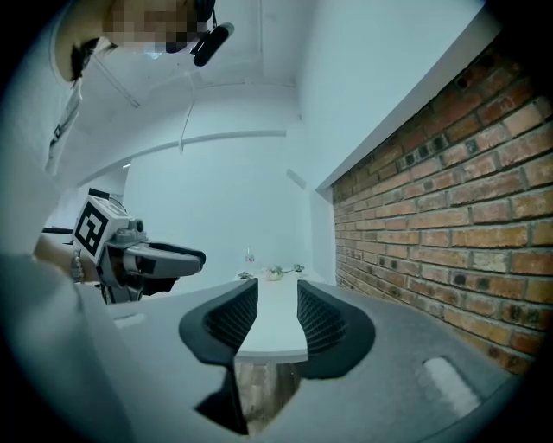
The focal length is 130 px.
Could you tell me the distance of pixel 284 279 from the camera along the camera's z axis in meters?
0.801

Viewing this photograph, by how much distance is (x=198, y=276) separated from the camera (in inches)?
44.03

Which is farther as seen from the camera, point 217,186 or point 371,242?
point 217,186

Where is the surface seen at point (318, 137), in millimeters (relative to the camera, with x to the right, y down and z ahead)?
(316, -612, 883)

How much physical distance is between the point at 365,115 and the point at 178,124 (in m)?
2.011

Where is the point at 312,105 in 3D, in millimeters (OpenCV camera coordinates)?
(300, -953, 891)

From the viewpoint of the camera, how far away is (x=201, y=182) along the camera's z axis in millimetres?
1220

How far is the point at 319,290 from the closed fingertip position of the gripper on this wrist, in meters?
0.044

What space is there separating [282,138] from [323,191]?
2.484ft

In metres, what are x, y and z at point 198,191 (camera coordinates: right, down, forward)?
(-0.804, -0.264, 1.209)

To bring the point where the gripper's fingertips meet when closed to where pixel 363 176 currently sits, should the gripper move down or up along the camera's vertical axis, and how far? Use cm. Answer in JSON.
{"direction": "up", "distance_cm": 28.7}

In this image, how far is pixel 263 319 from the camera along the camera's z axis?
40.3 cm

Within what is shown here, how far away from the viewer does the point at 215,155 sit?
1255 millimetres

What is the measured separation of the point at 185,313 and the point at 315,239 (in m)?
1.068

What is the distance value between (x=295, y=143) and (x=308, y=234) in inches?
33.38

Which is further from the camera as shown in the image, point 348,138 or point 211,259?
point 211,259

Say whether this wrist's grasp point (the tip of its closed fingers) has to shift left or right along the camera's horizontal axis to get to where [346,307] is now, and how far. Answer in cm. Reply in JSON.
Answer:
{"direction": "right", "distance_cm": 4.3}

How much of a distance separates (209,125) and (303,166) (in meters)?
1.191

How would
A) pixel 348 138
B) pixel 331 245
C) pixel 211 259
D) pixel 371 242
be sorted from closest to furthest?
pixel 348 138 < pixel 371 242 < pixel 331 245 < pixel 211 259

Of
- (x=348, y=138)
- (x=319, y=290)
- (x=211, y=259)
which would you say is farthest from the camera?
(x=211, y=259)

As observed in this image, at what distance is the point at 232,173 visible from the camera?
1236 mm

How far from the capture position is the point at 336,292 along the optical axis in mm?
76

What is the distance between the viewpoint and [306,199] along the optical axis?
116.4 cm

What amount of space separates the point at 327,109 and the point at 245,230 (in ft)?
3.721

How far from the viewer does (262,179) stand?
123.4cm

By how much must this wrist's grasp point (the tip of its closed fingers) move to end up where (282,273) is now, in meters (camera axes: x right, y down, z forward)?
(0.051, 0.360, 0.806)

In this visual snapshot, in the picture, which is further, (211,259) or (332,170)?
(211,259)
